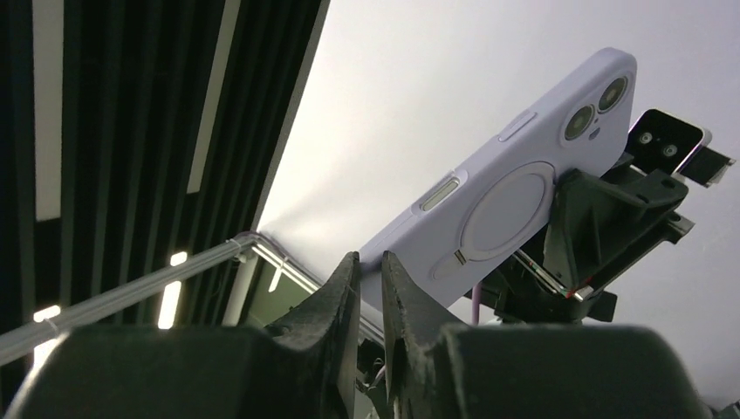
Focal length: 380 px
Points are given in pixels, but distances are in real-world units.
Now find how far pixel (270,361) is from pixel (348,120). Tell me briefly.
Best guess: 0.78 meters.
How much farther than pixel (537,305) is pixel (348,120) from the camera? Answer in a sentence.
It's 0.48 meters farther away.
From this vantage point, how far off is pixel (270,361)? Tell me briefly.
Looks like 0.04 meters.
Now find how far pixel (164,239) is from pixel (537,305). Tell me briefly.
Best guess: 2.57 meters.
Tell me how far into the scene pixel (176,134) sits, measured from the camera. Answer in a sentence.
It's 2.09 meters away.
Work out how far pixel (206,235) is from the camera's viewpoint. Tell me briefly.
2.67 meters.
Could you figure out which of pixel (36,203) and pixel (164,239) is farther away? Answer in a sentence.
Pixel (164,239) is farther.
